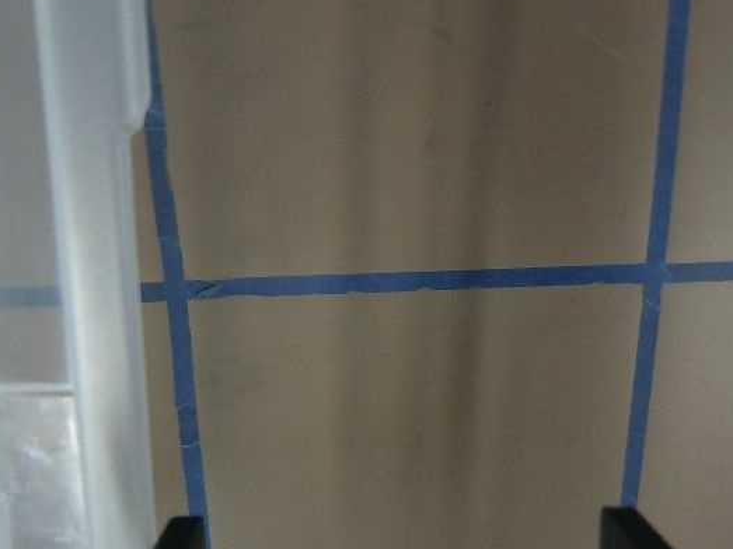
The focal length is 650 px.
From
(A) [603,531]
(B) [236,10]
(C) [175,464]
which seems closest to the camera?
(A) [603,531]

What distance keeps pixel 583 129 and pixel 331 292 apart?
14.2 cm

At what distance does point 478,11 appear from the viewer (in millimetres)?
293

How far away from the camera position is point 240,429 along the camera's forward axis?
33.6cm

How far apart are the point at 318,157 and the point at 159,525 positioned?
21.6 centimetres

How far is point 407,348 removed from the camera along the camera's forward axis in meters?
0.331

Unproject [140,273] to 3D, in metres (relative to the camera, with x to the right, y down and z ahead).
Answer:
(-0.109, 0.000, 0.312)

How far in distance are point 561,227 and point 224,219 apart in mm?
162

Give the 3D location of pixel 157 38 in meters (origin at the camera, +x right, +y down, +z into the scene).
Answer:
(-0.091, -0.103, 0.285)

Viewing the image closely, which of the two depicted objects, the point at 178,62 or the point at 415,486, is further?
the point at 415,486

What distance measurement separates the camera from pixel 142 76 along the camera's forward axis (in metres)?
0.289

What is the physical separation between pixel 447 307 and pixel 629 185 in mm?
105

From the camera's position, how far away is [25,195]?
0.974 feet

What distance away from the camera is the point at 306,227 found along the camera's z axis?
0.312m

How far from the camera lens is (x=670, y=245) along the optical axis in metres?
0.327

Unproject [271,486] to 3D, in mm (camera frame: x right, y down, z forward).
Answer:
(-51, 114, 346)

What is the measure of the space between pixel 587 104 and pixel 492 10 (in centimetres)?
6.2

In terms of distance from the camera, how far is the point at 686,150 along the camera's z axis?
0.315m

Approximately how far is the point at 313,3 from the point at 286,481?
0.779 ft

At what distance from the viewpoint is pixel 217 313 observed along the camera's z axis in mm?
319

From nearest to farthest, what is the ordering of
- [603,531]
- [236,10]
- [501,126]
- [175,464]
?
[603,531]
[236,10]
[501,126]
[175,464]

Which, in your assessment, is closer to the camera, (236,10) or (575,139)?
(236,10)

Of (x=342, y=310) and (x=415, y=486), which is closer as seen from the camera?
(x=342, y=310)
